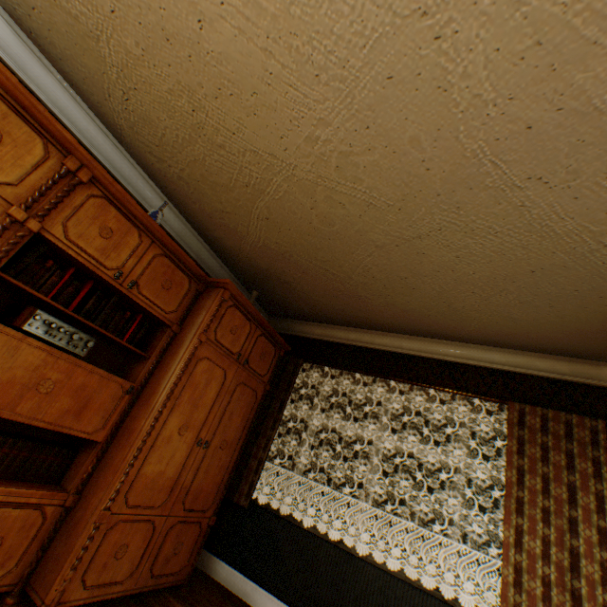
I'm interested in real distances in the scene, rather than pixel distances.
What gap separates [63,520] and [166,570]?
3.53 feet

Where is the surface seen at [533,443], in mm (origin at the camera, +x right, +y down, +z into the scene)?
(2176, 1323, 2871)

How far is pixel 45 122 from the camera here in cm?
183

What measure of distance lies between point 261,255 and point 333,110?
6.26ft

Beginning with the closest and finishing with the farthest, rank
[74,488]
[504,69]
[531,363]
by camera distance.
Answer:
[504,69], [74,488], [531,363]

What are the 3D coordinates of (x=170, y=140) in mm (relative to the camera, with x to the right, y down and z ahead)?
(-1107, -1351, 2521)

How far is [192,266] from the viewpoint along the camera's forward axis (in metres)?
2.85

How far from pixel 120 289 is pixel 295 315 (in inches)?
103

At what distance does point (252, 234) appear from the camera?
10.6ft

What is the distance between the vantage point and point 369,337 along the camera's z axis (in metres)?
4.17

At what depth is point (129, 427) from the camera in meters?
2.43

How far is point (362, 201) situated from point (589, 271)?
171cm

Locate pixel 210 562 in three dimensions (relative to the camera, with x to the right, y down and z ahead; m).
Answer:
(-1.05, 2.91, 3.41)

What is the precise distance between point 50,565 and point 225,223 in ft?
9.81

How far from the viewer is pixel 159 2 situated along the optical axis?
169 cm

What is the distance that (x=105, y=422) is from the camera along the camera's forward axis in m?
2.34

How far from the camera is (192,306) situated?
2.94m

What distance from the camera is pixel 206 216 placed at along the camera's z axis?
3254mm

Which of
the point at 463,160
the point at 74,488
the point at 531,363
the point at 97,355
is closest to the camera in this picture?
the point at 463,160

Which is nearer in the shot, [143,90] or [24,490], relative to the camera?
[24,490]

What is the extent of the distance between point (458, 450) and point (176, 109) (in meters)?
4.08

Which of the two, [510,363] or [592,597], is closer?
[592,597]
